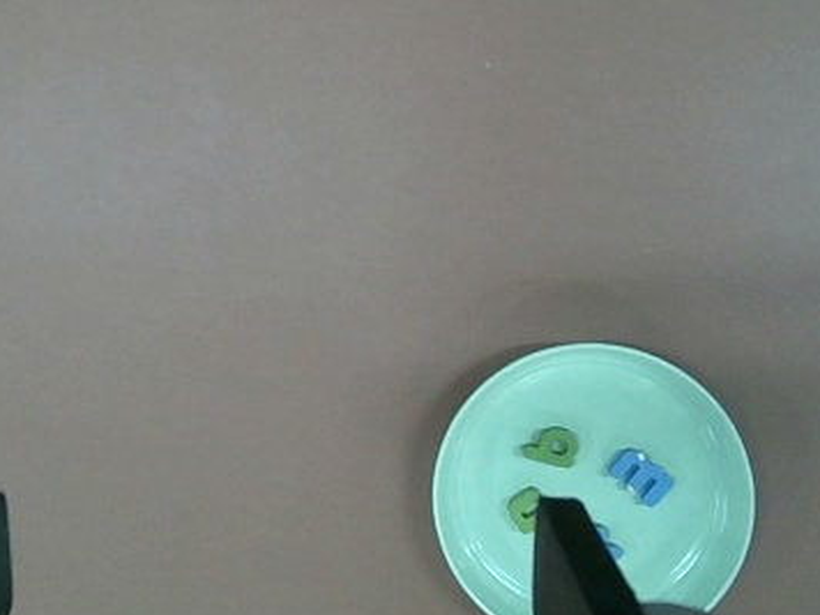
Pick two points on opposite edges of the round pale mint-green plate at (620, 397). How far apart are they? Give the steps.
True size ≈ 20.0 cm
Edge pixels: (434, 515), (746, 456)
Size in the image = √((746 - 434)² + (515 - 456)²) = 318 px
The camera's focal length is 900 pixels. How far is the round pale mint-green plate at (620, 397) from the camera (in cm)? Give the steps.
Distance = focal length × true size / size in the image = 900 × 20.0 / 318 = 56.6 cm
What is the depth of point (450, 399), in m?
0.601
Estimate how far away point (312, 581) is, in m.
0.608
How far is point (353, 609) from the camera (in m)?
0.606
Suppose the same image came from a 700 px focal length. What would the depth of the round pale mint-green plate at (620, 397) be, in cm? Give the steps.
Distance = focal length × true size / size in the image = 700 × 20.0 / 318 = 44.0 cm
